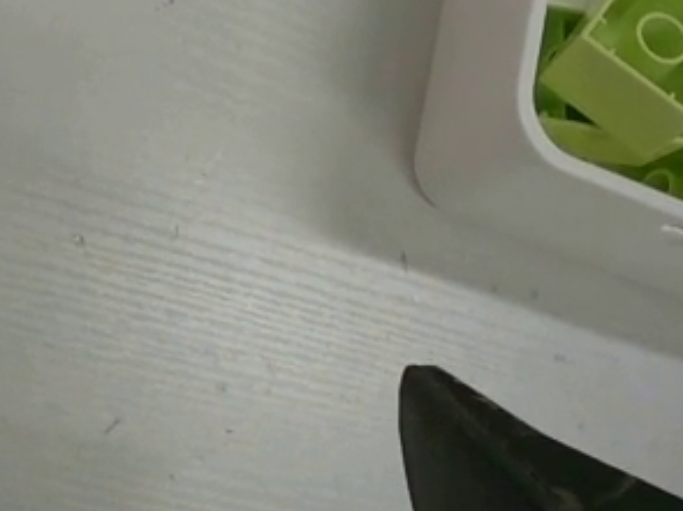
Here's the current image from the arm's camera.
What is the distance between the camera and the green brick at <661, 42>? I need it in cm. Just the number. 21.8
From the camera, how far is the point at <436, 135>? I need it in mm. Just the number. 244
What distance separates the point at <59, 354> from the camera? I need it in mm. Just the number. 206
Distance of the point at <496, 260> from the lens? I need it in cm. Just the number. 26.7
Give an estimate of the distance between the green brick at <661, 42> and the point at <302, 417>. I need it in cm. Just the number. 12.2
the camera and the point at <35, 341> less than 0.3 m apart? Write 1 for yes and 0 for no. 1
